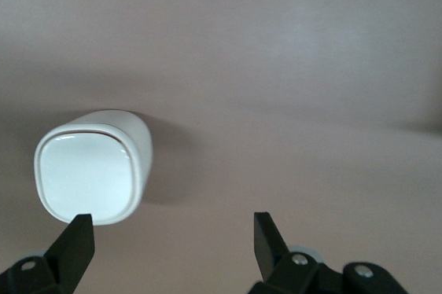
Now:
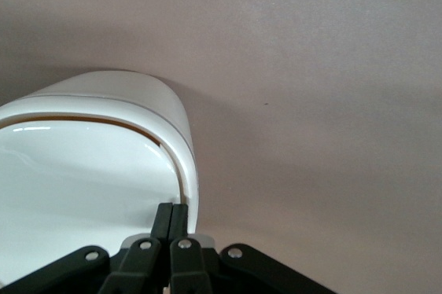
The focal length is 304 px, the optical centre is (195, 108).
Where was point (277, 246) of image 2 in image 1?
[220, 213]
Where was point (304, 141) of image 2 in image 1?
[225, 142]
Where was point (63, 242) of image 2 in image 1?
[81, 187]
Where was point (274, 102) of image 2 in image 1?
[202, 119]
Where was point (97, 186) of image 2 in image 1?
[95, 158]
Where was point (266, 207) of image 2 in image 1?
[208, 186]
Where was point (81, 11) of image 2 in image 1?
[89, 78]
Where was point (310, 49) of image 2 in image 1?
[217, 87]
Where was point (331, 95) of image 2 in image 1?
[235, 112]
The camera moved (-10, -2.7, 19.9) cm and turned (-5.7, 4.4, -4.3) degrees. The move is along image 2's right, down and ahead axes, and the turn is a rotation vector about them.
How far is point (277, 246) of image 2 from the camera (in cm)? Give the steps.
Match in image 1: (220, 213)
Lens distortion: small
Corrected for the turn = (220, 213) rotated by (5.7, -4.4, 4.3) degrees = (190, 181)
Parallax in x = 190 - 277 = -87 px
Pixels from centre = 190 - 195 = -5 px
Depth = (focal length * move right - pixels from centre * move ahead) / parallax = (304 * (-10) - (-5) * 19.9) / (-87) = (-3040 - (-99.5)) / (-87) = -2940.5 / (-87) = 33.8 cm
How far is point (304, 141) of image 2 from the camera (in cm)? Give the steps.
Match in image 1: (225, 142)
Lens distortion: small
Corrected for the turn = (225, 142) rotated by (5.7, -4.4, 4.3) degrees = (200, 113)
Parallax in x = 200 - 304 = -104 px
Pixels from centre = 200 - 195 = 5 px
Depth = (focal length * move right - pixels from centre * move ahead) / parallax = (304 * (-10) - 5 * 19.9) / (-104) = (-3040 - 99.5) / (-104) = -3139.5 / (-104) = 30.2 cm
